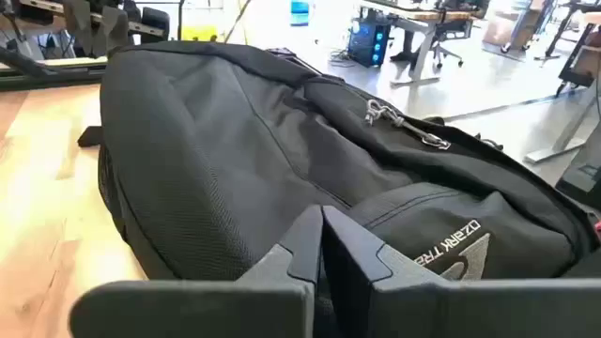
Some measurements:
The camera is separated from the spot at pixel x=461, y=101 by 303.5 cm.
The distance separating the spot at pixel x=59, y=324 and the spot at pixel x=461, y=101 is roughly 343.1 cm.
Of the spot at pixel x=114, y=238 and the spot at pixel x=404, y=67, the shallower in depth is the spot at pixel x=114, y=238.
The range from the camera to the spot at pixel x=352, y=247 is 7.2 cm.
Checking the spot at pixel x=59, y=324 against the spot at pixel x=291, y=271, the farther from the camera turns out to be the spot at pixel x=59, y=324.
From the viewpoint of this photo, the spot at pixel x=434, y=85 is 337.4 cm away.
